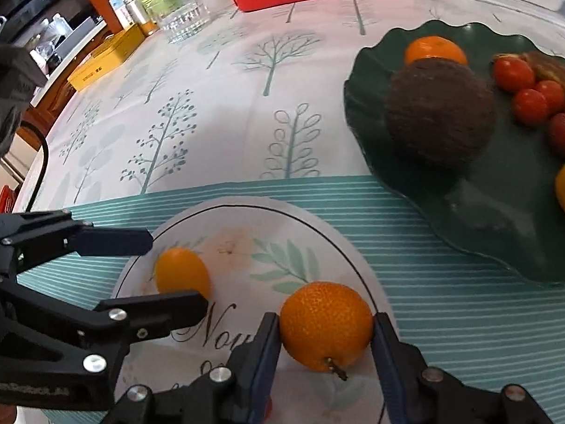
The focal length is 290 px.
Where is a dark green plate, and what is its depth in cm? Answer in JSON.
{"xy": [502, 214], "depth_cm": 13.6}
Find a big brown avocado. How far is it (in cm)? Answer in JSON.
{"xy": [441, 110], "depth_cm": 11.2}
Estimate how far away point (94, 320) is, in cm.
7.7
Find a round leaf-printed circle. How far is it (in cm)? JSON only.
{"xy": [277, 251], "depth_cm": 15.9}
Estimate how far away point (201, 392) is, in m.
0.068
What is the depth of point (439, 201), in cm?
13.4
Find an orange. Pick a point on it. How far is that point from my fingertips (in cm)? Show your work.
Where the fingertips would meet: pixel (327, 324), depth ≈ 12.9 cm
Orange: pixel (325, 324), depth ≈ 10.3 cm
Forward = object depth − fingertip depth = 10.3 − 12.9 = -2.6 cm
Right of the fingertips ≈ -0.1 cm
Down from the fingertips ≈ -0.7 cm
Total distance = √(forward² + right² + down²) = √((-2.6)² + (-0.1)² + (-0.7)²) = 2.7 cm
